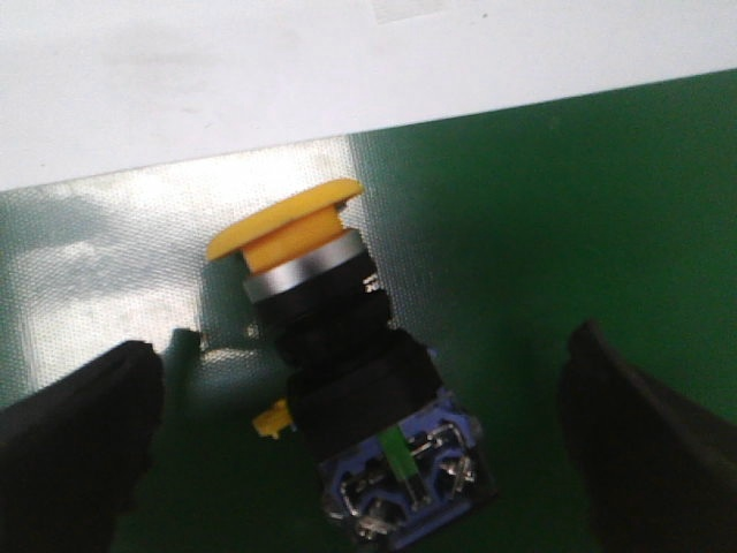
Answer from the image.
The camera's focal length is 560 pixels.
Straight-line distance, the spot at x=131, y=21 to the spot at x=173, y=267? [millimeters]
About 127mm.

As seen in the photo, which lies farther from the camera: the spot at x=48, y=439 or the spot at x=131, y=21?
The spot at x=131, y=21.

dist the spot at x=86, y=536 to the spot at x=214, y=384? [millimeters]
About 60mm.

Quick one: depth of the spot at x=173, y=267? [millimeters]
About 146mm.

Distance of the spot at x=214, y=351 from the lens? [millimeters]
About 145mm.

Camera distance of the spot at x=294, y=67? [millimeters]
About 228mm.

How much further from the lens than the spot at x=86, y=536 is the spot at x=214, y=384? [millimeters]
About 59mm.

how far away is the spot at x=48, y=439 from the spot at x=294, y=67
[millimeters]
About 183mm.

